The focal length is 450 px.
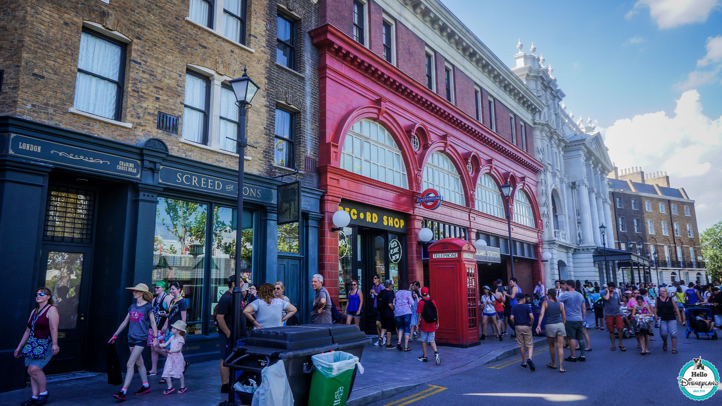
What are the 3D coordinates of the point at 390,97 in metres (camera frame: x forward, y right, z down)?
(18.50, 1.21, -4.31)

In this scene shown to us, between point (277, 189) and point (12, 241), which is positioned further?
point (277, 189)

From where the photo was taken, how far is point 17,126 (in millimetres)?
8185

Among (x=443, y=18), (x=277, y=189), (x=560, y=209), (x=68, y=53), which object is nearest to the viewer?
(x=68, y=53)

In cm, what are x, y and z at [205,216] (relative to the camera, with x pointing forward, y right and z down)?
(1167, -403, 35)

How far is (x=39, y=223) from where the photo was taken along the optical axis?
845cm

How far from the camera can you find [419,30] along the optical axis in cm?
2107

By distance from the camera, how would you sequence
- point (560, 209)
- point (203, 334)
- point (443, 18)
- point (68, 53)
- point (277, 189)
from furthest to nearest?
point (560, 209) > point (443, 18) > point (277, 189) > point (203, 334) > point (68, 53)

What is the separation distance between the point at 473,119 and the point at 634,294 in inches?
514

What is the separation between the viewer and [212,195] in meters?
11.6

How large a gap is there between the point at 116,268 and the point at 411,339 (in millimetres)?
9305

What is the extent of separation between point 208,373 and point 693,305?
18.4 meters

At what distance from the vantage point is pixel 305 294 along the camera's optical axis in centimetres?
1376

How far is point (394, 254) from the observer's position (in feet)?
58.9

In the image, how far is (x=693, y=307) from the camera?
17490 millimetres

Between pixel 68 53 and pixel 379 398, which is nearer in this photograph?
pixel 379 398

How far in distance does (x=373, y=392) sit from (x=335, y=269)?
696 cm

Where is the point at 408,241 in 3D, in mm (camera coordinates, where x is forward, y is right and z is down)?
(18628, 1945, 1579)

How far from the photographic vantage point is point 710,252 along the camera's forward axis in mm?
57009

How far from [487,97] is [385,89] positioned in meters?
11.4

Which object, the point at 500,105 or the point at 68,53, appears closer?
the point at 68,53

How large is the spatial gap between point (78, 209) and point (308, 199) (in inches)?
246

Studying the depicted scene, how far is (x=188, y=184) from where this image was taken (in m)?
11.0
